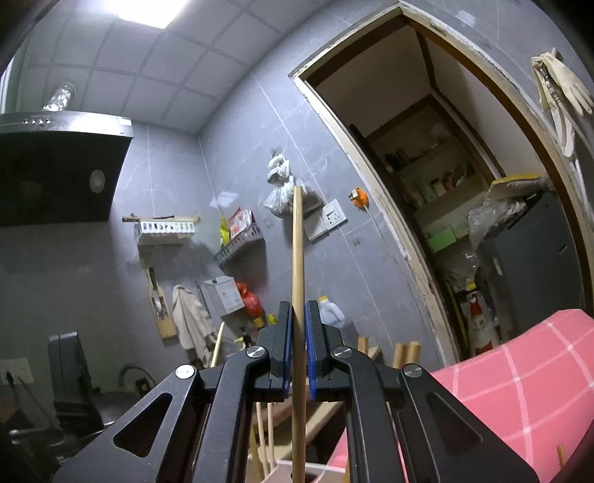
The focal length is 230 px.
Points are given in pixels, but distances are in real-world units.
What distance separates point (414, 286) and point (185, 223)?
0.91 meters

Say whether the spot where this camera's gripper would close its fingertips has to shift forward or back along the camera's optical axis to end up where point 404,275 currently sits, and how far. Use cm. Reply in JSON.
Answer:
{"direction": "forward", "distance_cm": 55.6}

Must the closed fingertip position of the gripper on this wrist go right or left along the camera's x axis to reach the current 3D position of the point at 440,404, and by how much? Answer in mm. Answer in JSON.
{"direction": "right", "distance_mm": 44}

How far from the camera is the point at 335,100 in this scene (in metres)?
1.55

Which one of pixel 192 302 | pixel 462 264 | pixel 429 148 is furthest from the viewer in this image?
pixel 429 148

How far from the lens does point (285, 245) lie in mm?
958

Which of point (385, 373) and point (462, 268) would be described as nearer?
point (385, 373)

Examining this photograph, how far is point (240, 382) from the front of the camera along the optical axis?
65mm

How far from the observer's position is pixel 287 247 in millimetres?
952

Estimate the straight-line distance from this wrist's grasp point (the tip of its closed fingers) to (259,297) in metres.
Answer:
0.97

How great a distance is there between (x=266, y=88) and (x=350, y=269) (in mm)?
1001

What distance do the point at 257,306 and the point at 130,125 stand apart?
0.90m

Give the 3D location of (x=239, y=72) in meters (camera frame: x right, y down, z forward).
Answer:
(-0.339, -1.071, 1.060)

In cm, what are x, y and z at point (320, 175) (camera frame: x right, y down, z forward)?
(10.0, -28.1, 84.5)

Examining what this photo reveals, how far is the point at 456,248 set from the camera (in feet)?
5.03

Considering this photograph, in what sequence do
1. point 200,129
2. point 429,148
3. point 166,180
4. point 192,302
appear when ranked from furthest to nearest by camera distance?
point 429,148
point 200,129
point 166,180
point 192,302

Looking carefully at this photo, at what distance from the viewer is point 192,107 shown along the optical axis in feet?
3.82

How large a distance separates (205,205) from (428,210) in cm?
173.0

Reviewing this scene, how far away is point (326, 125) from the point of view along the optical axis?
81.8cm

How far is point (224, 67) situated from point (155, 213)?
3.060 feet

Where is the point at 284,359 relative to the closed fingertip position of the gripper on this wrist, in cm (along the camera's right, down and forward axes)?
(-0.5, 0.7, -4.8)

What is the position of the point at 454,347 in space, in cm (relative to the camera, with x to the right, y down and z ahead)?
(55.5, 34.5, 59.5)

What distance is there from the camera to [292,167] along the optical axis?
3.014 ft

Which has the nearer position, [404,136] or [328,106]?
[328,106]

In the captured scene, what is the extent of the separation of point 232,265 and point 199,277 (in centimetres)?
20.5

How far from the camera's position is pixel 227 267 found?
110.0 centimetres

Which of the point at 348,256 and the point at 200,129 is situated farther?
the point at 200,129
